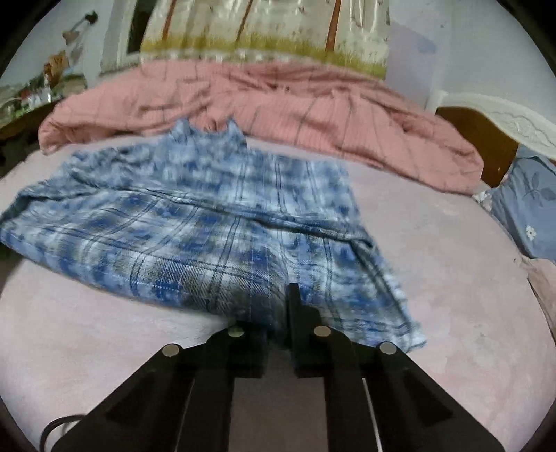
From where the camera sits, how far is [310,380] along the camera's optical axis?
111 mm

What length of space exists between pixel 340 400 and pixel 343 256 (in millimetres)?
149

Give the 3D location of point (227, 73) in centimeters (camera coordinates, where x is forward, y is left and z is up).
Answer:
(57.7, 17.7, 56.4)

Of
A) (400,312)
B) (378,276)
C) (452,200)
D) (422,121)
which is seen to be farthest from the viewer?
(422,121)

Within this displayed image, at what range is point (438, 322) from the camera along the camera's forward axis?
0.15 metres

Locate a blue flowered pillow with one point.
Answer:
(532, 209)

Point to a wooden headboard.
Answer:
[487,146]

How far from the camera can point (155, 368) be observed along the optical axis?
0.06 m

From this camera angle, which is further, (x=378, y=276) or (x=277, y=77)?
(x=277, y=77)

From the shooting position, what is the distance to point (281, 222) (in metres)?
0.20

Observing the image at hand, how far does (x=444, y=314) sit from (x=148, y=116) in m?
0.75

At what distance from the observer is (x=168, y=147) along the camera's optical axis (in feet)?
1.03

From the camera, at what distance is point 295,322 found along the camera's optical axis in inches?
3.46

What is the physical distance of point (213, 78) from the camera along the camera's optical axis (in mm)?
551

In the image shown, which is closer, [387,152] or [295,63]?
[387,152]

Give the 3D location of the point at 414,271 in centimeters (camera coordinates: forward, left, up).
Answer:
(20.8, -15.7, -4.2)

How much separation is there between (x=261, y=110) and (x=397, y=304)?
1.655 ft

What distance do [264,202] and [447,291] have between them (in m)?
0.24

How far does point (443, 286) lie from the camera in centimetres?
19.1
